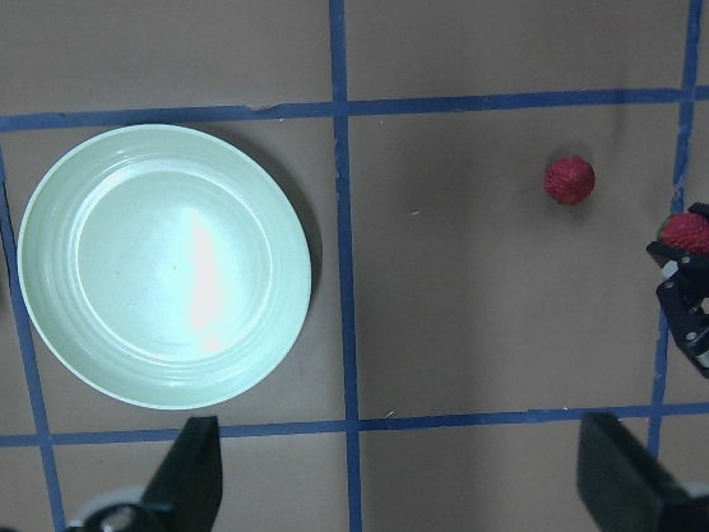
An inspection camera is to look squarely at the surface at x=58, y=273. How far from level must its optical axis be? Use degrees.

68°.

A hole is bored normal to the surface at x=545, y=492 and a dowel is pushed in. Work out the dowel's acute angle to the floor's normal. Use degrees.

0°.

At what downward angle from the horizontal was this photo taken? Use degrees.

76°.

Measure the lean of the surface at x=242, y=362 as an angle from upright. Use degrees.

68°.

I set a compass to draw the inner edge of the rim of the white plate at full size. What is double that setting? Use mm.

190 millimeters.

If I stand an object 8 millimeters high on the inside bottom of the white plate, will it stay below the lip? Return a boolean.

True

